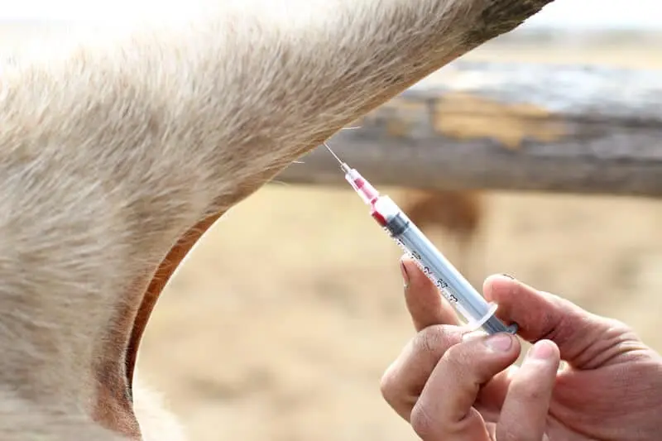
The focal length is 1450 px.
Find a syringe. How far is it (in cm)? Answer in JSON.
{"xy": [427, 256], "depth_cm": 63.5}
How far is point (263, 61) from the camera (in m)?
0.487
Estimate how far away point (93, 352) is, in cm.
49.6
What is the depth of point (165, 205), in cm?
48.7
